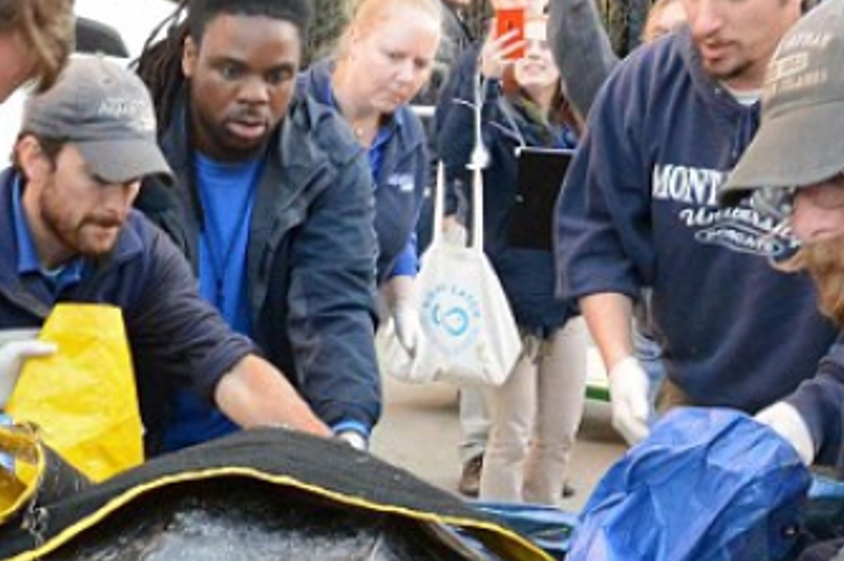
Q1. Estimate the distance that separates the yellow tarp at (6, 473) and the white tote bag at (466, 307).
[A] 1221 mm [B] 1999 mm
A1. B

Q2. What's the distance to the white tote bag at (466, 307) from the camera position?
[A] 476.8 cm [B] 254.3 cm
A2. A

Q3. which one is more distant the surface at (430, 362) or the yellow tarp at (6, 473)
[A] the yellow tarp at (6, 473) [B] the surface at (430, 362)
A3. B

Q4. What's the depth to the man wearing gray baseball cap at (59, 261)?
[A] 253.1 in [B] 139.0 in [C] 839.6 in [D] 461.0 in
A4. B

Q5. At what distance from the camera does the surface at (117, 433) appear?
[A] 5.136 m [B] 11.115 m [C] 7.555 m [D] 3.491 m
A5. D

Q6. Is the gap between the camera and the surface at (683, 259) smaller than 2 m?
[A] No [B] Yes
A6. A

